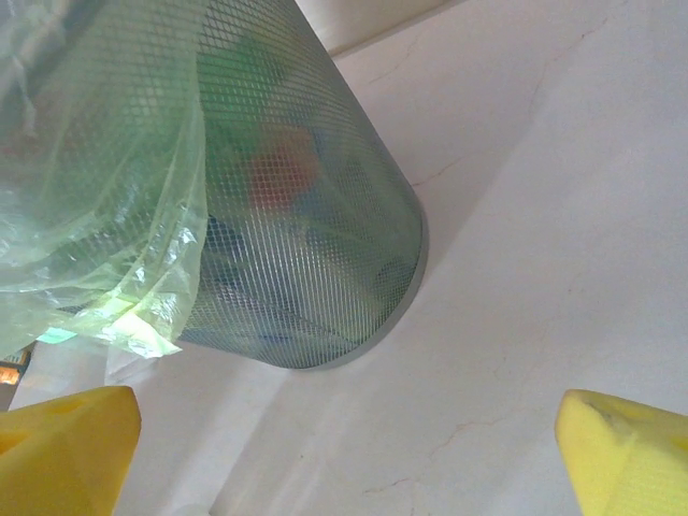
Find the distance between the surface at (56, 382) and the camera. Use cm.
59.1
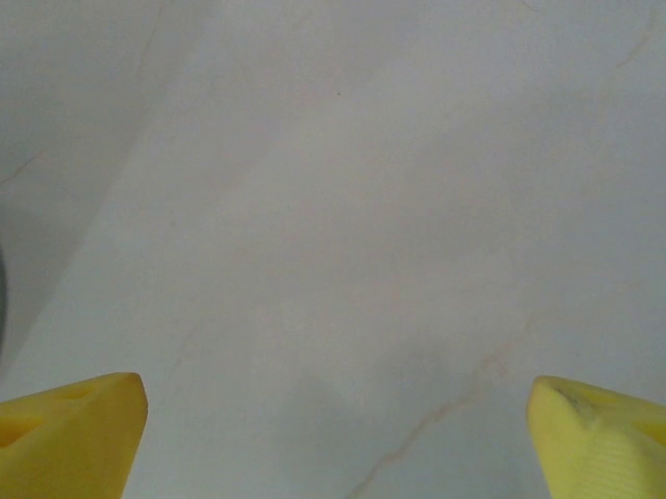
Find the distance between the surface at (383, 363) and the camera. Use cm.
16.5
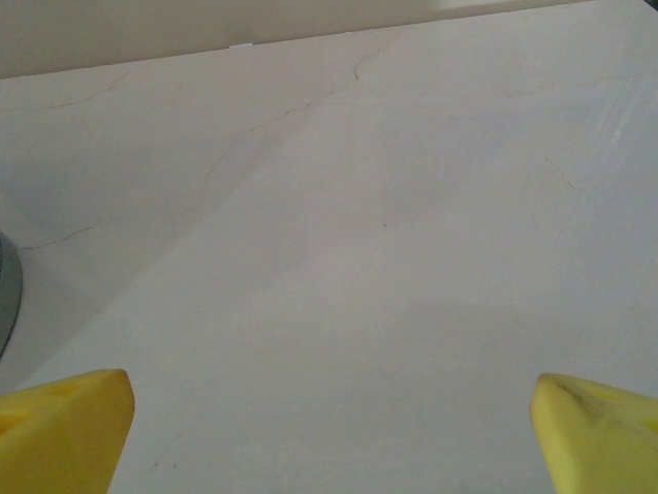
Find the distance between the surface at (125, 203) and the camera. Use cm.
25.3
